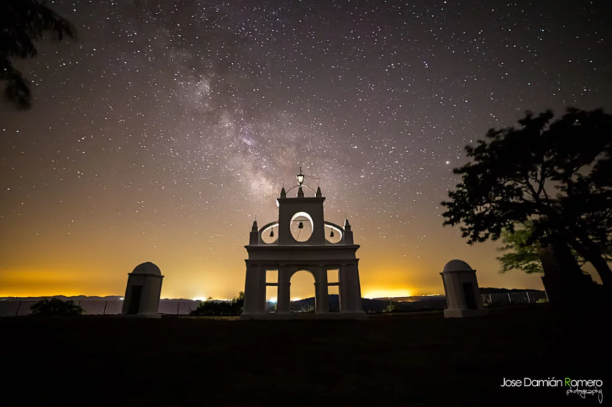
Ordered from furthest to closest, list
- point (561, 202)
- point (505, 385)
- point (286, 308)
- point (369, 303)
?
point (369, 303) → point (286, 308) → point (561, 202) → point (505, 385)

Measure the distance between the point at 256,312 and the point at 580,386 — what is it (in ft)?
56.3

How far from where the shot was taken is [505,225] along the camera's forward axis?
50.8ft

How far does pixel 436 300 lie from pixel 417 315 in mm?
16707

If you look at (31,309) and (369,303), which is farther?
(369,303)

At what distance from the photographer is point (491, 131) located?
15.4 meters

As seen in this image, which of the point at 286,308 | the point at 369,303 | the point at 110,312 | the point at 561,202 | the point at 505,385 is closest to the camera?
the point at 505,385

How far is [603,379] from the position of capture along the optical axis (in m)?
3.96

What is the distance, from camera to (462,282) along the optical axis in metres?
16.6

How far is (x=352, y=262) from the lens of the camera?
19656 mm

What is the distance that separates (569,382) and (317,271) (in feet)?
53.7

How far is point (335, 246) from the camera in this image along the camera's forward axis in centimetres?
2009

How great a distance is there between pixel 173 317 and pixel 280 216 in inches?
414

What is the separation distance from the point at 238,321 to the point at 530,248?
31.7 meters

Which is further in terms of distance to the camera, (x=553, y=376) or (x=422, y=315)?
(x=422, y=315)

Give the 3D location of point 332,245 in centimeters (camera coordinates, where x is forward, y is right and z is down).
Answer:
(2023, 205, 321)

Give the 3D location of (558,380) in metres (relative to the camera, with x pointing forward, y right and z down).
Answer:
(4.02, 3.86, 2.70)

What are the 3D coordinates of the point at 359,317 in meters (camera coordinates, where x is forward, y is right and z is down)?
(18.02, 3.67, 7.80)

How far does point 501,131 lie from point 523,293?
2389 centimetres

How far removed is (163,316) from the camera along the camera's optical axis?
1945 centimetres

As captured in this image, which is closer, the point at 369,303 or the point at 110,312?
the point at 110,312

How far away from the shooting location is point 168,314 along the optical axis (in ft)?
77.8

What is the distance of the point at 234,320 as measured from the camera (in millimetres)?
16828
